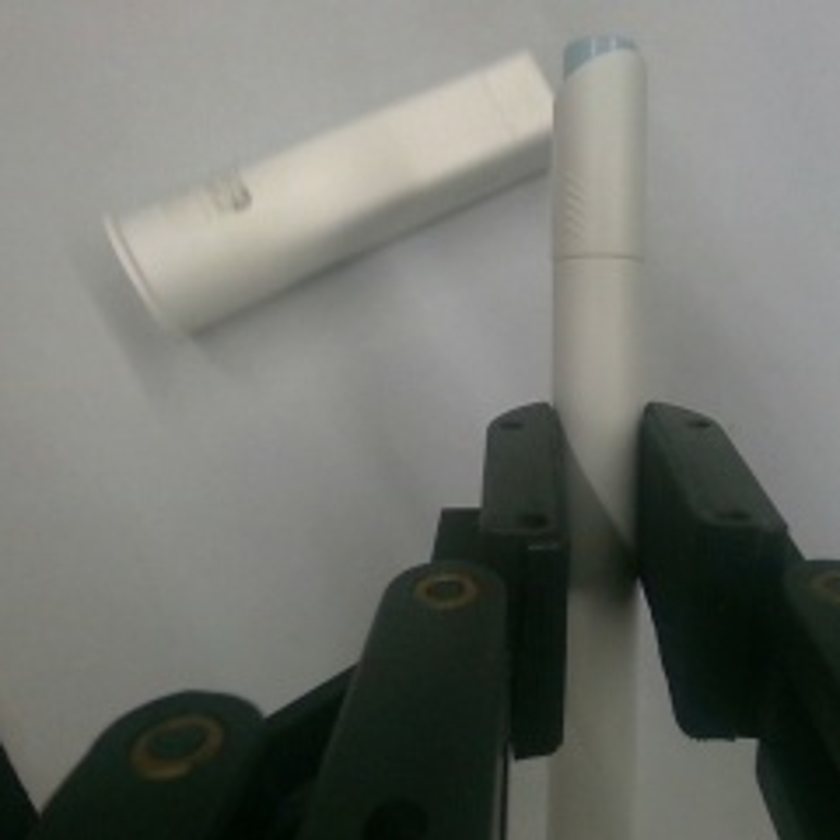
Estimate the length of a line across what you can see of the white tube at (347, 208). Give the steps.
Actual size: about 2.2 cm
Edges: (319, 138), (363, 248)
Size in pixels = sqrt((363 - 319)^2 + (248 - 138)^2) = 118 px
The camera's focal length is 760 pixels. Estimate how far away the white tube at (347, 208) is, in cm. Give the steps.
Depth = focal length * actual size / size in pixels = 760 * 2.2 / 118 = 14.2 cm
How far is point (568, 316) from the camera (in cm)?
8.5
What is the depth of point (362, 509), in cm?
15.8
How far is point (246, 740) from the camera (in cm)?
5.3
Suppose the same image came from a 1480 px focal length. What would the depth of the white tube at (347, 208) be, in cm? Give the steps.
Depth = focal length * actual size / size in pixels = 1480 * 2.2 / 118 = 27.6 cm
